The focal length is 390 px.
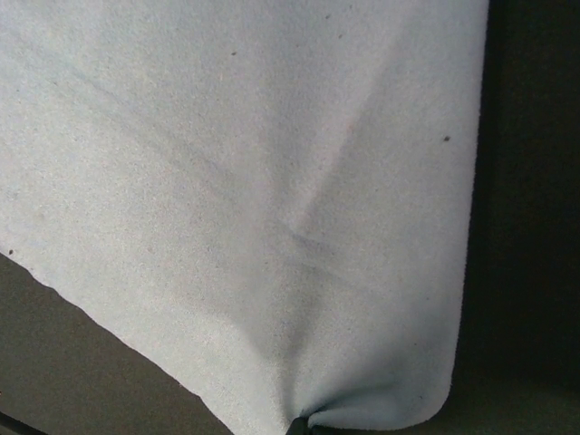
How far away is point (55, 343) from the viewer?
14.1 cm

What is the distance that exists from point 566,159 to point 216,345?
90 millimetres

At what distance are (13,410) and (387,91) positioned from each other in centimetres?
21.4

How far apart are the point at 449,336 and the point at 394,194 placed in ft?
0.104

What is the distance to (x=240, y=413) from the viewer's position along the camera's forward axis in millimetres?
115

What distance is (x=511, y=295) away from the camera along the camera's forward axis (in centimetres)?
7.1

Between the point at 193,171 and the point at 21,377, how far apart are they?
14.1cm

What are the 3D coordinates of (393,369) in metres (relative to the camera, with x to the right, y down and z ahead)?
(0.023, 0.033, 0.085)

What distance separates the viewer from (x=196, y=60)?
2.91 inches

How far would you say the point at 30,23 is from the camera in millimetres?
86

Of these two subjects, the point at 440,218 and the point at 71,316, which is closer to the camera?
the point at 440,218

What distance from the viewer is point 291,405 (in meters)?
0.103

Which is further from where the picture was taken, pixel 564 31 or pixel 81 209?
pixel 81 209

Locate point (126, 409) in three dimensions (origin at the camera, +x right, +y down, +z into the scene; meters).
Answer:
(-0.058, 0.069, 0.142)

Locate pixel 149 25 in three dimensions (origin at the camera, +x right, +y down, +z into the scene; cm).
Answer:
(-2.7, -3.6, 7.5)

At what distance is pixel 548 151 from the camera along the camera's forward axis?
5.9 cm

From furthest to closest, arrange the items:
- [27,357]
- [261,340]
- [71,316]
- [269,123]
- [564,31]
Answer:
[27,357] → [71,316] → [261,340] → [269,123] → [564,31]

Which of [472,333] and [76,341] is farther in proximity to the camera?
[76,341]

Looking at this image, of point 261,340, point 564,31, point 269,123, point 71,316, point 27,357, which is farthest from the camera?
point 27,357

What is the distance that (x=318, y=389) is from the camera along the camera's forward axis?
96 mm

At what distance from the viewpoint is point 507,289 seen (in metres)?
0.070

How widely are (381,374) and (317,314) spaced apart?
0.020m

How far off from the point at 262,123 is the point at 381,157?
23 millimetres
